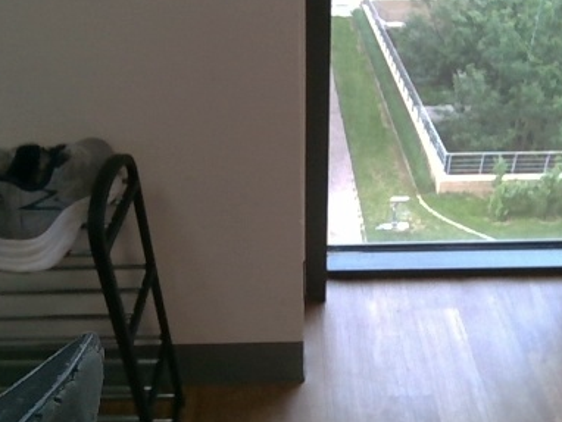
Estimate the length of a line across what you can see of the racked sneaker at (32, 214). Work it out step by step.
Real span ≈ 14.6 cm
Endpoints: (10, 271), (60, 146)
Span in the image = √((60 - 10)² + (271 - 146)²) = 135 px
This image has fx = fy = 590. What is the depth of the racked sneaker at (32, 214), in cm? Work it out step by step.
Distance = focal length × real span / span in the image = 590 × 14.6 / 135 = 63.8 cm
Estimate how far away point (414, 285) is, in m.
1.336
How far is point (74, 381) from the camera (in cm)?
8.6
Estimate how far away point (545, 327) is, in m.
1.231
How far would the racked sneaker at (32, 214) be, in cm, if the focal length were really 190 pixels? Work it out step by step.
Distance = focal length × real span / span in the image = 190 × 14.6 / 135 = 20.5 cm
